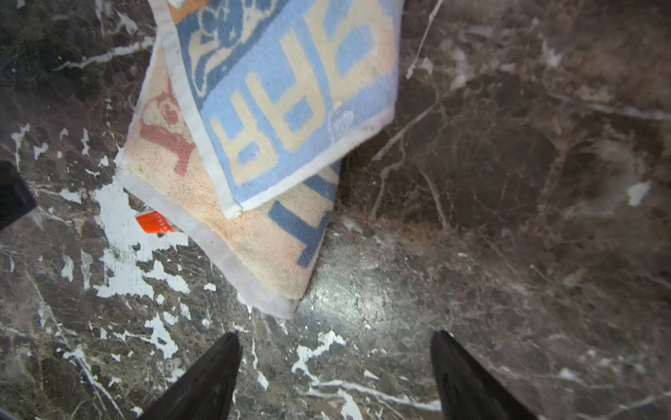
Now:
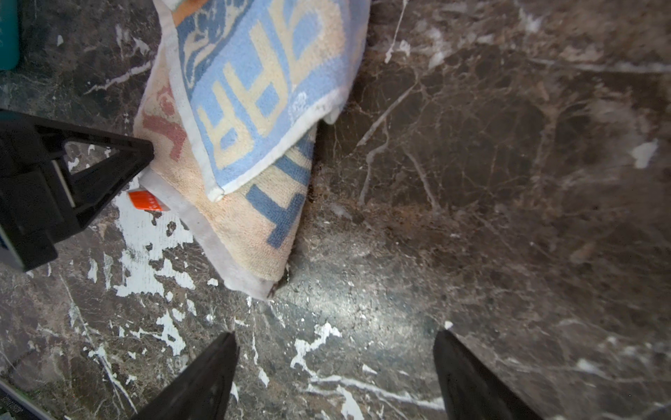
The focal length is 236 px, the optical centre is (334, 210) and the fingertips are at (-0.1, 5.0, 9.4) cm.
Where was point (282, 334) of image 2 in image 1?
[284, 340]
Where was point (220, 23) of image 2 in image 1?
[235, 25]
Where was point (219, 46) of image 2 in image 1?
[237, 52]
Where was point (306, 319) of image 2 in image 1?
[310, 327]
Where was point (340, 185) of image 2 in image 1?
[352, 198]
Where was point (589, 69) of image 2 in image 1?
[600, 109]
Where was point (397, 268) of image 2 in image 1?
[404, 282]
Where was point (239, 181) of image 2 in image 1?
[261, 198]
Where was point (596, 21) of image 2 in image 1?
[612, 64]
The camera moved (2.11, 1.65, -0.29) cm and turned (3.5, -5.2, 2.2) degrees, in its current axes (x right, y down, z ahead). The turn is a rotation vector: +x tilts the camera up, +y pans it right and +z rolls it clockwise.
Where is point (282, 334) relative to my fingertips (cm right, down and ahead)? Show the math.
Match in image 1: (284, 340)
Lens distortion: small
With the camera's turn undone = (284, 340) rotated by (-3.5, 5.2, -2.2) degrees = (310, 359)
Disparity in x = 310 − 282 = 28 px
Pixels from centre = 310 − 334 = -24 px
Depth = (focal length × move right − pixels from centre × move ahead) ÷ disparity = (236 × 2.11 − (-24) × (-0.29)) ÷ 28 = (497.96 − 6.96) ÷ 28 = 491 ÷ 28 = 17.5 cm
Right of the camera ≈ -3.9 cm
Down from the camera ≈ 8.6 cm
From the fingertips = (right, down, depth) − fingertips = (-3.9, 8.6, 17.5) − (-0.1, 5.0, 9.4) = (-3.8, 3.6, 8.1) cm
Would closing now pinch that exact spot? no
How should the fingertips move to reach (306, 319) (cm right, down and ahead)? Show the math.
Match in image 1: (310, 327)
Lens distortion: small
With the camera's turn undone = (310, 327) rotated by (-3.5, 5.2, -2.2) degrees = (336, 345)
Disparity in x = 336 − 306 = 30 px
Pixels from centre = 336 − 334 = 2 px
Depth = (focal length × move right − pixels from centre × move ahead) ÷ disparity = (236 × 2.11 − 2 × (-0.29)) ÷ 30 = (497.96 − (-0.58)) ÷ 30 = 498.54 ÷ 30 = 16.6 cm
Right of the camera ≈ -1.9 cm
Down from the camera ≈ 7.2 cm
From the fingertips = (right, down, depth) − fingertips = (-1.9, 7.2, 16.6) − (-0.1, 5.0, 9.4) = (-1.8, 2.2, 7.2) cm
Would closing now pinch that exact spot? no
